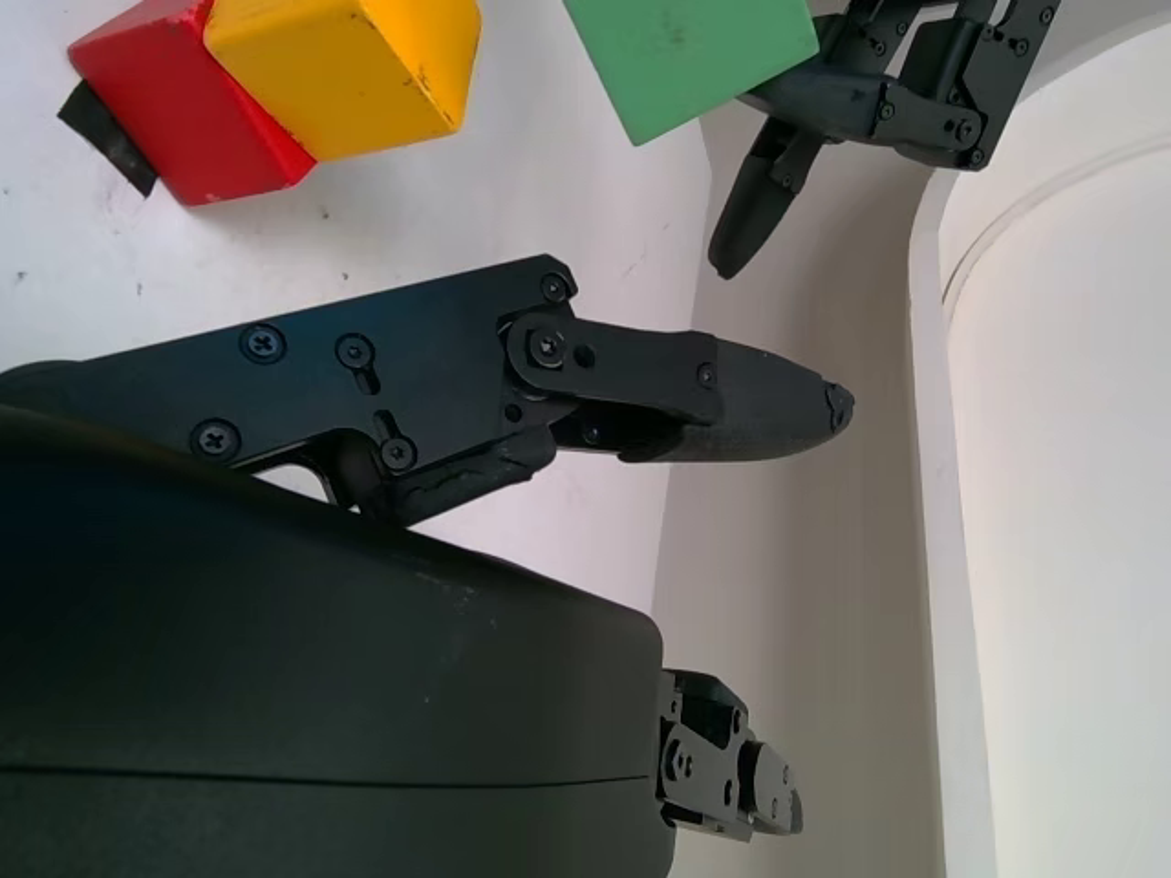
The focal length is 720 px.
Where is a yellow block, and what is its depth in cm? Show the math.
Position in the image: (355, 74)
Opposite edges: (238, 80), (469, 80)
Apparent span = 469 - 238 = 231 px
Real span ≈ 6.0 cm
Distance = focal length · real span / apparent span = 720 · 6.0 / 231 = 18.7 cm
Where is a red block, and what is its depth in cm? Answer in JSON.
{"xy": [213, 145], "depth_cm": 20.7}
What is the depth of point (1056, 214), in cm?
104.5
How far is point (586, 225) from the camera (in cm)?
59.1
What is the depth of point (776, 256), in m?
1.18
